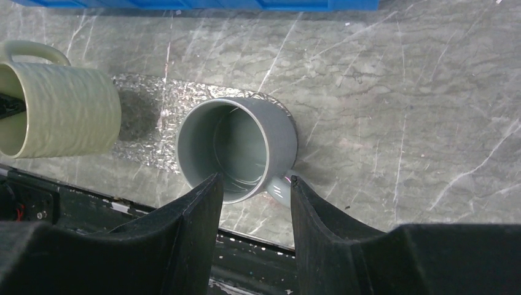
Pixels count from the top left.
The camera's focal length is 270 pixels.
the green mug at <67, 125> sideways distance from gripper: left by 7.3 inches
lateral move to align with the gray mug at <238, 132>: left by 1.0 inches
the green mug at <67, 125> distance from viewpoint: 10.1 inches
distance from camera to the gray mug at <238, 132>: 12.0 inches
